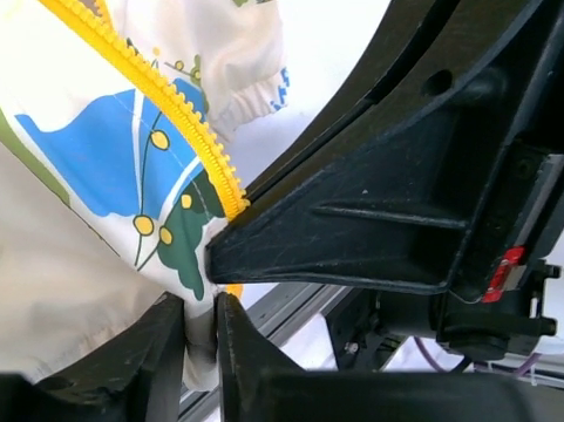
Along the approach direction, how far is the yellow zipper at (62, 5) past the fingertips, in centimetres? Digits only. 5.3
Does the hand's line of travel pass the yellow zipper at (62, 5) at a distance of 4 centimeters or less? no
